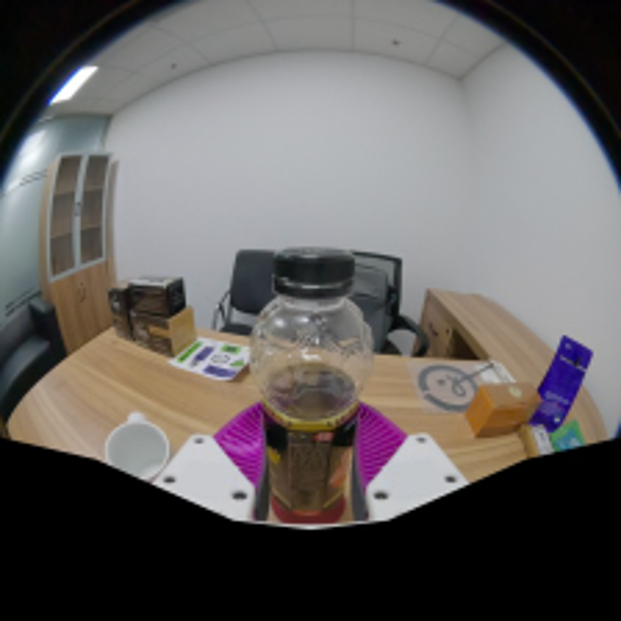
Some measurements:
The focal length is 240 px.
- Please tell me the depth of the dark box near 151,300 as seen from the camera.
- 0.45m
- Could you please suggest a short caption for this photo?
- Gripper holding a bottle in an office
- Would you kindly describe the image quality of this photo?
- The photo is fairly low in resolution and slightly blurry, with strong fisheye distortion and dark edges.
- Do you think the cardboard box near 500,406 or the white cup near 134,442 is closer to the camera?
- the white cup
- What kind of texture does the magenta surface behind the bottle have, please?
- Ridged lines
